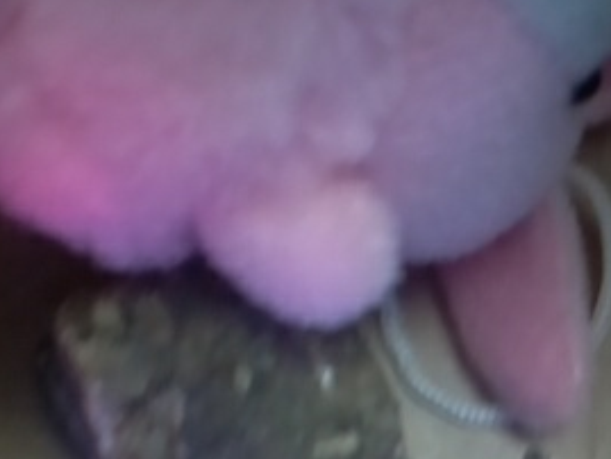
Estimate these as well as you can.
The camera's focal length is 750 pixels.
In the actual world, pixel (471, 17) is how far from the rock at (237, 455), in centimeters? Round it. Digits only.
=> 5
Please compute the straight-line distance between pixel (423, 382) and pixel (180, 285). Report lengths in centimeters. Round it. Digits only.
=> 4
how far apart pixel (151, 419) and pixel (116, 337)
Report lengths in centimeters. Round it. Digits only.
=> 1
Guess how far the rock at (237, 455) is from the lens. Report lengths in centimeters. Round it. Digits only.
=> 8
